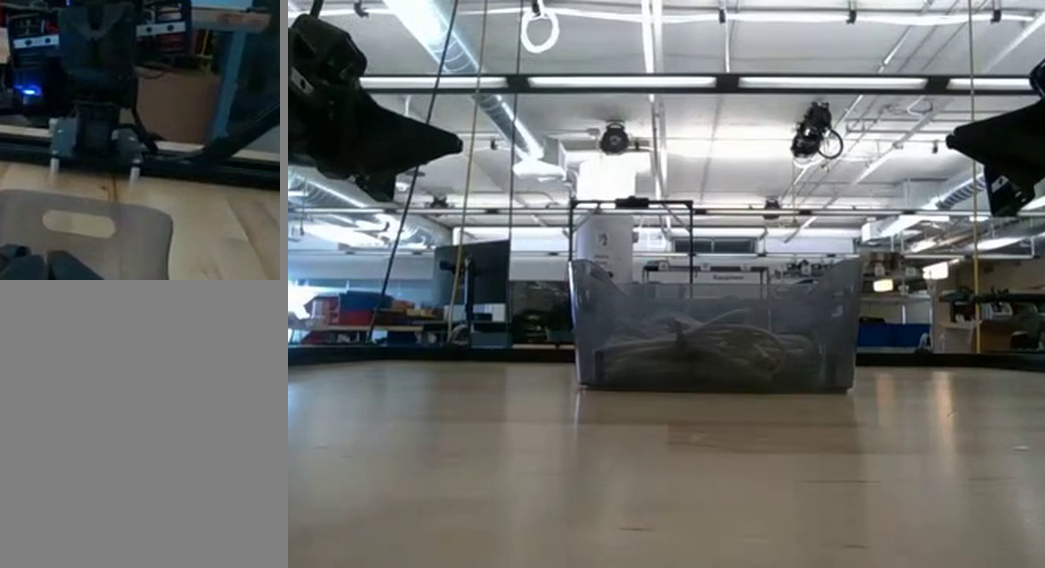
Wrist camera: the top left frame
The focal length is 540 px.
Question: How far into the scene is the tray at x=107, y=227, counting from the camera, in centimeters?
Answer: 57.4 centimeters

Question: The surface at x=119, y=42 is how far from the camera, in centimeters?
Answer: 54.1 centimeters

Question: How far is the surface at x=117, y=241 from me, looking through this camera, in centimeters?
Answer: 55.0 centimeters

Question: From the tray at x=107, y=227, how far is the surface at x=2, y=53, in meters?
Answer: 1.664 meters

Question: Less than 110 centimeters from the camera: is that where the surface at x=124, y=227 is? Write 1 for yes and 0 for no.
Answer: 1

